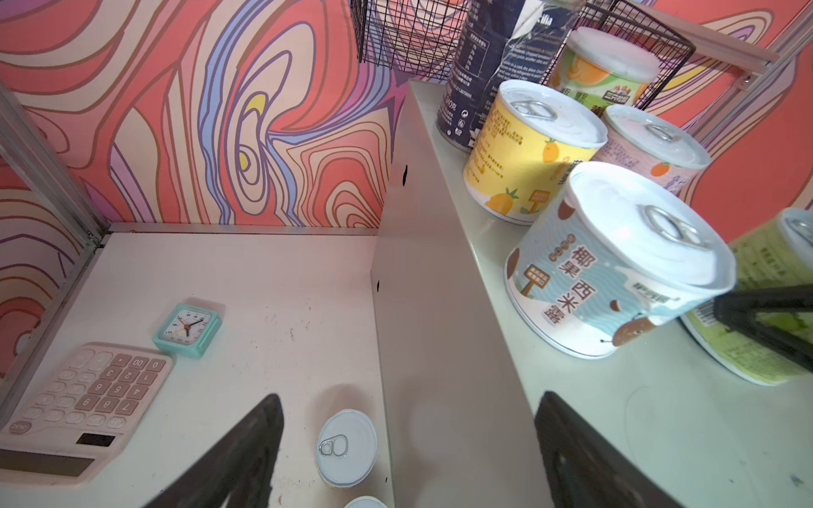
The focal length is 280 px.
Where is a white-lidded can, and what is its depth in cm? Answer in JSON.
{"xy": [619, 260], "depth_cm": 11.6}
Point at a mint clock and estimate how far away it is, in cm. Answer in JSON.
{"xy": [187, 330], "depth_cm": 41.4}
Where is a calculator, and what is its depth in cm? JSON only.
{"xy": [80, 413], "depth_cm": 33.4}
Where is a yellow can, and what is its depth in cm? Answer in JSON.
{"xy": [540, 134], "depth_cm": 16.4}
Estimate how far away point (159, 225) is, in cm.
54.9
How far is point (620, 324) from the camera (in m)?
0.128
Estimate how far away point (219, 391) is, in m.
0.398
